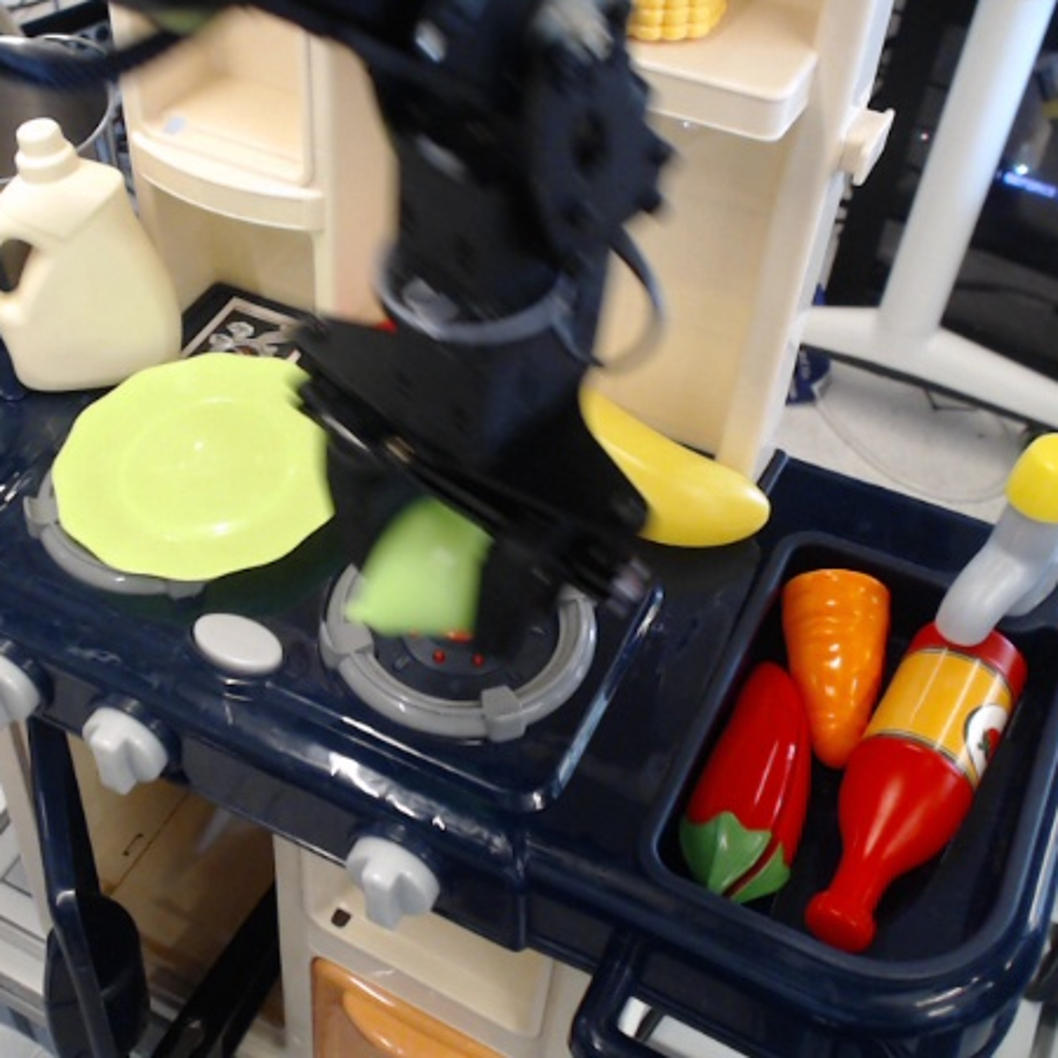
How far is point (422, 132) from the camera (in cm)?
27.0
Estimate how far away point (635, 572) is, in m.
0.328
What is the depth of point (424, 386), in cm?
31.5
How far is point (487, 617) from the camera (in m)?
0.350
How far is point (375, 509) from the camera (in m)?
0.367
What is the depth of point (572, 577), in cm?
33.2
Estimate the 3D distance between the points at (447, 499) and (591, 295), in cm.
6.2
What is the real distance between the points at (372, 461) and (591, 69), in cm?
12.9
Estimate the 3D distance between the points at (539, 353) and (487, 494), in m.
0.043
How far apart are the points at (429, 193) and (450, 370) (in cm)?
4.3
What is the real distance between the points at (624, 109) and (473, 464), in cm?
9.0
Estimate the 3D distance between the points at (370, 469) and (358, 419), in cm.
1.2
